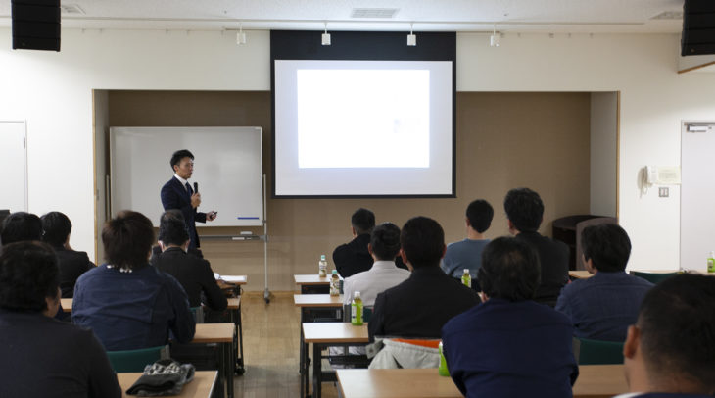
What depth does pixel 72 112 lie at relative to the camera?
756cm

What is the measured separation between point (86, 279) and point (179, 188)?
2.93 meters

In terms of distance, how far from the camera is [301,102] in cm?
777

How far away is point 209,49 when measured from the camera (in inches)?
302

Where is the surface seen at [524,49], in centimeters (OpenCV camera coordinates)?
(203, -181, 800)

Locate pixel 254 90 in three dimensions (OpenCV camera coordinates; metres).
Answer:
(-1.25, -1.31, 7.99)

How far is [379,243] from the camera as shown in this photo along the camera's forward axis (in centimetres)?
367

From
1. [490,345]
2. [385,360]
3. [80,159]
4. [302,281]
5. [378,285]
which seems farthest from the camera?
[80,159]

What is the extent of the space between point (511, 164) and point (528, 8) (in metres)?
2.42

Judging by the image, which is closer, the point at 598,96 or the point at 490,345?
the point at 490,345

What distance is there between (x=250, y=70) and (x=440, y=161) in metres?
2.51

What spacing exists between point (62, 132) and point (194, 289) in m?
4.54

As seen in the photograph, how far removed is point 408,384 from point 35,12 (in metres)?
4.78

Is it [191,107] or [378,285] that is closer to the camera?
[378,285]

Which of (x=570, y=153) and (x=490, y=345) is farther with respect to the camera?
(x=570, y=153)

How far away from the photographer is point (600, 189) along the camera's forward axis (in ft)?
28.4

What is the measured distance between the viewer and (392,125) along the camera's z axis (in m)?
7.96

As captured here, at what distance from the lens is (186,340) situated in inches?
123

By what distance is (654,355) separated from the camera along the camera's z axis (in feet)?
3.92

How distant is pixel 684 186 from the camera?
328 inches

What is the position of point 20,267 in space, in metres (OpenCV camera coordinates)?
(-1.01, 0.20, 1.97)

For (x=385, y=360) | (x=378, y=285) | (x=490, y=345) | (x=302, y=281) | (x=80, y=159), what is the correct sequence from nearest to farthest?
(x=490, y=345), (x=385, y=360), (x=378, y=285), (x=302, y=281), (x=80, y=159)

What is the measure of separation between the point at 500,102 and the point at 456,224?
1720 millimetres
